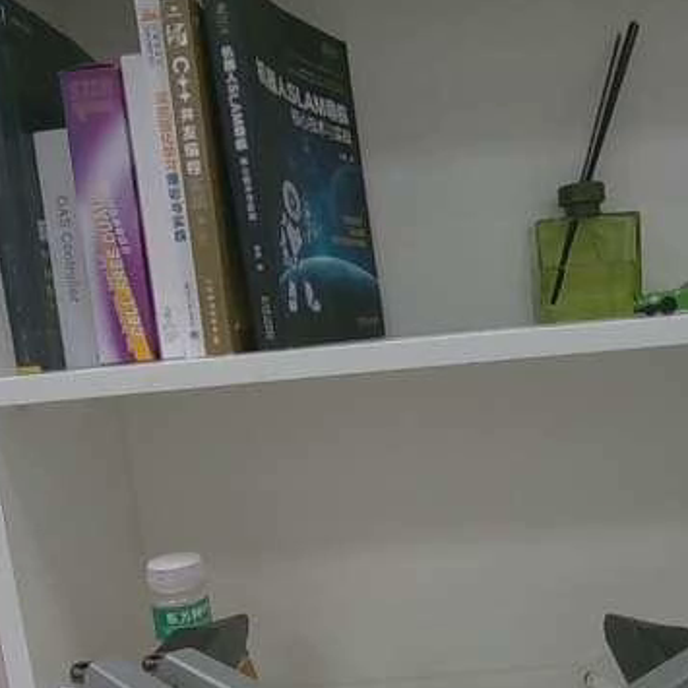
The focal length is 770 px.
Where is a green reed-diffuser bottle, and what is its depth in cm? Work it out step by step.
Pixel: (590, 268)
Edge pixels: (538, 252), (640, 250)
Apparent size = sqrt((640 - 538)^2 + (252 - 250)^2) = 102 px
Real size: about 8.7 cm
Distance = focal length * real size / apparent size = 770 * 8.7 / 102 = 65.7 cm
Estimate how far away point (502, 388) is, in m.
0.718
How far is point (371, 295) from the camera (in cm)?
67.0
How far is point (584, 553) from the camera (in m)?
0.745
